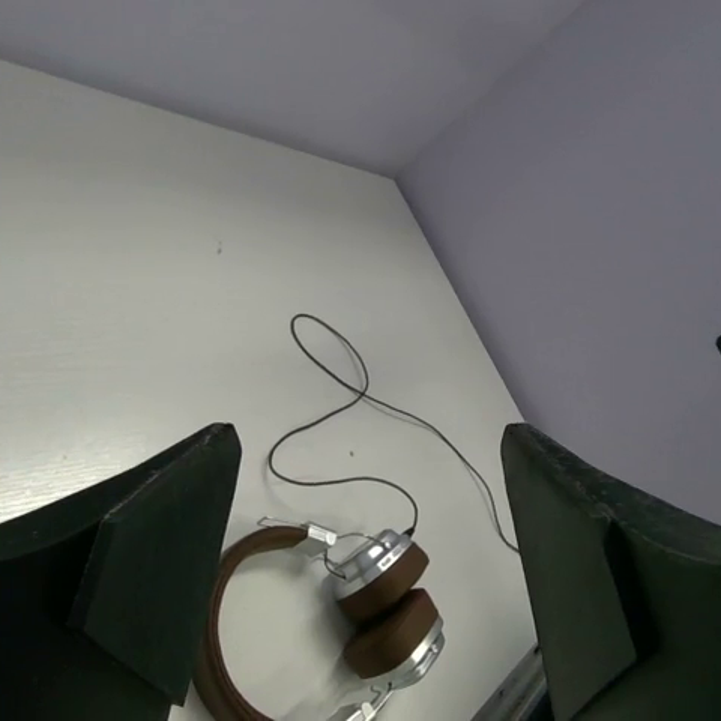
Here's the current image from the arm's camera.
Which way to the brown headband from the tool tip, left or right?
Left.
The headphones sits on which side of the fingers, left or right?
Right.
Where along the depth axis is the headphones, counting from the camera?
Approx. 43.0 cm.
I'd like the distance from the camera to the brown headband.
Approx. 36.3 cm.
